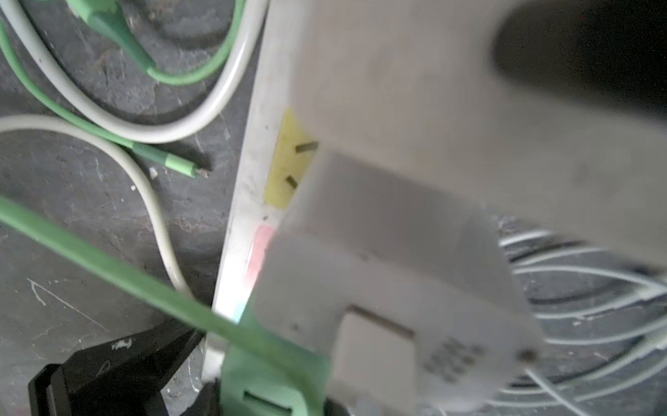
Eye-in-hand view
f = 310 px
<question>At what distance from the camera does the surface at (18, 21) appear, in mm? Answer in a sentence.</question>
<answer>In this image, the depth of the surface at (18, 21) is roughly 110 mm.</answer>
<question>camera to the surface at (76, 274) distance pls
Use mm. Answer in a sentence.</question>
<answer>Looking through the camera, the surface at (76, 274) is about 180 mm away.</answer>
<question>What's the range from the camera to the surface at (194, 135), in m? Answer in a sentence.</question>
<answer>The camera sees the surface at (194, 135) at a depth of 0.133 m.</answer>
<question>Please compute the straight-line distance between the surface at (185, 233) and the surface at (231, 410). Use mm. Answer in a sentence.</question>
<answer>The surface at (185, 233) and the surface at (231, 410) sit about 106 mm from each other.</answer>
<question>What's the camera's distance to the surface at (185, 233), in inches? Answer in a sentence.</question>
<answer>The depth of the surface at (185, 233) is 6.2 in.</answer>
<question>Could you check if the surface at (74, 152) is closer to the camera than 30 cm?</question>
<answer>Yep</answer>
